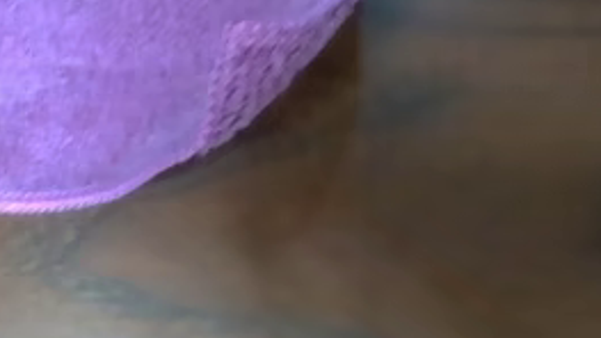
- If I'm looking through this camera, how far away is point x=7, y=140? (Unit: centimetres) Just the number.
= 18.4
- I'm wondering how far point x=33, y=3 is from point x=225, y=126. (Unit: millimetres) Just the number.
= 78
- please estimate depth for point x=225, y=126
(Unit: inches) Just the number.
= 5.8
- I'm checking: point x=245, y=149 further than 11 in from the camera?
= nope
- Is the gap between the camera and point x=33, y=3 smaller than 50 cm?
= yep
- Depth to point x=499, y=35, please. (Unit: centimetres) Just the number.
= 18.4
